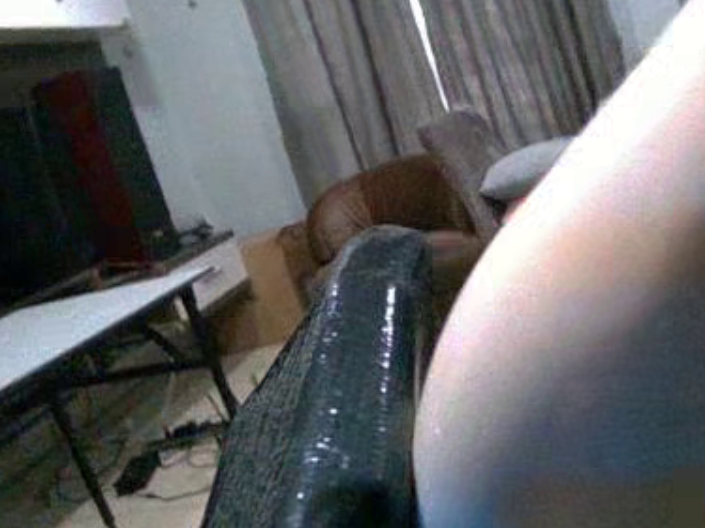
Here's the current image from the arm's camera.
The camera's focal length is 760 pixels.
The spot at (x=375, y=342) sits 6.8 cm from the camera.
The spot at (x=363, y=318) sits 7.1 cm from the camera.
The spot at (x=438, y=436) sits 6.1 cm from the camera.
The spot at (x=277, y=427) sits 6.4 cm from the camera.
